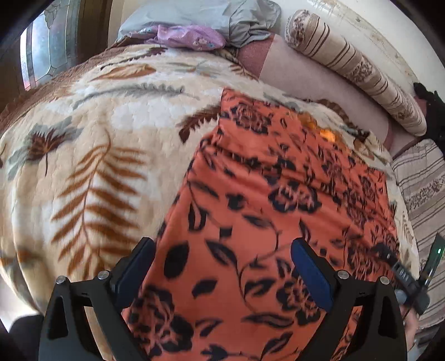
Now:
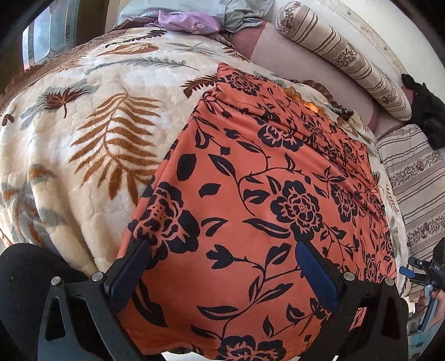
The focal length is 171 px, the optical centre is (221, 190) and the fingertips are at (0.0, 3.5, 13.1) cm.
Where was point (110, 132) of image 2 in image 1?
[88, 210]
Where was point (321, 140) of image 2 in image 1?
[340, 184]
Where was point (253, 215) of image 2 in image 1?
[253, 311]
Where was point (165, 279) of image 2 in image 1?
out of view
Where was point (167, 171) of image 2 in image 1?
[154, 271]
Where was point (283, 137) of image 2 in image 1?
[299, 199]
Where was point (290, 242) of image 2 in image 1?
[292, 329]
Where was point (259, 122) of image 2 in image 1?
[270, 181]
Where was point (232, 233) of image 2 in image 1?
[228, 332]
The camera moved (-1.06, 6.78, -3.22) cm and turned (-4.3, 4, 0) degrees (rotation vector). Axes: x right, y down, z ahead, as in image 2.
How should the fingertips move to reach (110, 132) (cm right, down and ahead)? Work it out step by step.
In image 1: (88, 210)
Lens distortion: too large to triangulate
Estimated depth ~ 13.9 cm
Right of the camera ~ -11.3 cm
Down from the camera ~ -5.9 cm
From the fingertips = (right, down, depth) - fingertips = (-11.3, -5.9, 13.9) - (0.0, 3.5, 13.1) = (-11.3, -9.4, 0.8) cm
Would the fingertips close on that exact spot? no
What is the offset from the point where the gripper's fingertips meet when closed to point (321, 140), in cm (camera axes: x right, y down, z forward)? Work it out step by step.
In image 1: (340, 184)
Lens distortion: too large to triangulate
Estimated depth ~ 27.4 cm
Right of the camera ~ 18.8 cm
Down from the camera ~ -9.5 cm
From the fingertips = (right, down, depth) - fingertips = (18.8, -9.5, 27.4) - (0.0, 3.5, 13.1) = (18.8, -13.0, 14.3) cm
Would the fingertips close on that exact spot? no
